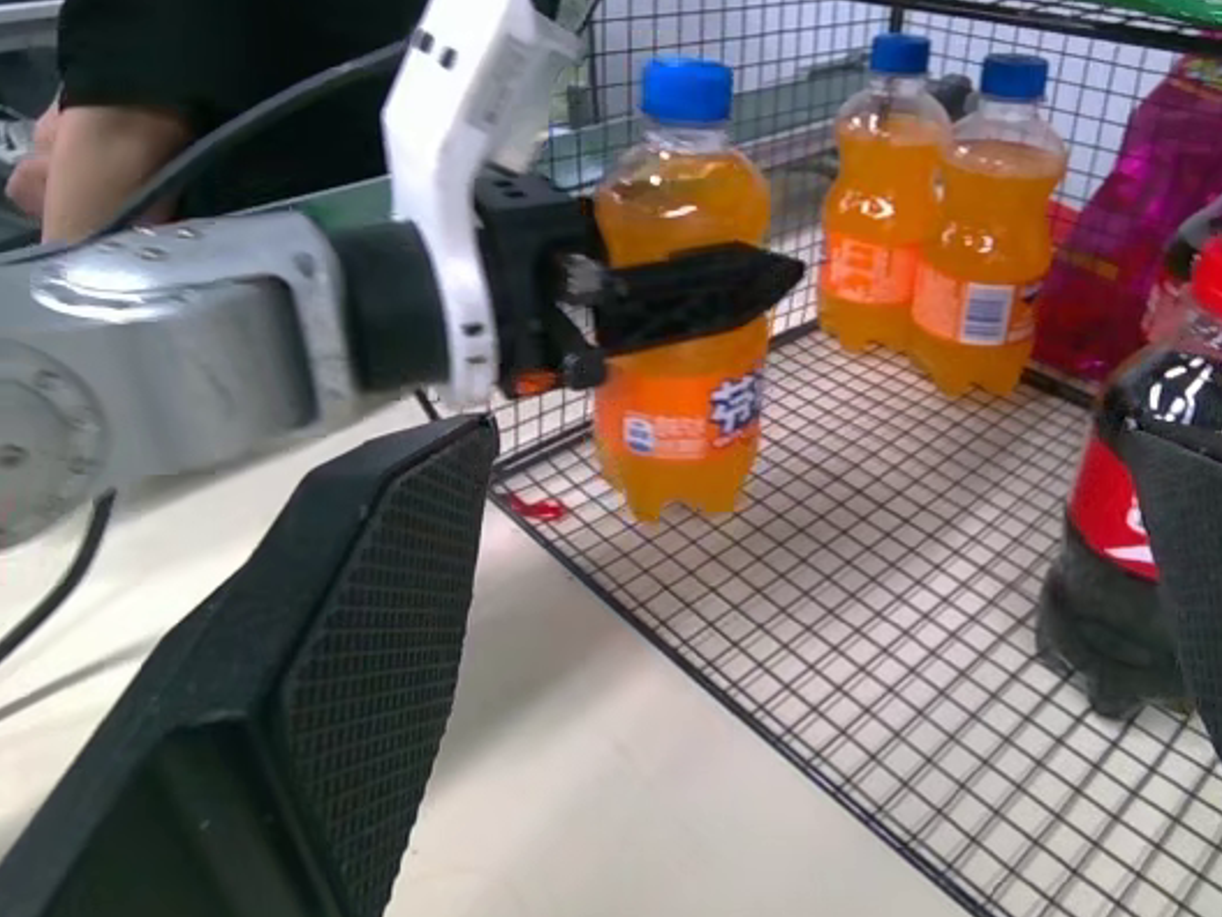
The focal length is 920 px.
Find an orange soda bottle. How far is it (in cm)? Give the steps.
Position in the image: (880, 216)
Opposite edges: (864, 345), (904, 35)
Size in pixels = √((904 − 864)² + (345 − 35)²) = 313 px
Actual size ≈ 15.4 cm
Depth = focal length × actual size ÷ size in pixels = 920 × 15.4 ÷ 313 = 45.3 cm
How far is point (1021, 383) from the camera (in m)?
0.473
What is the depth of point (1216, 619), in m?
0.083
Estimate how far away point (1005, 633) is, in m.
0.329
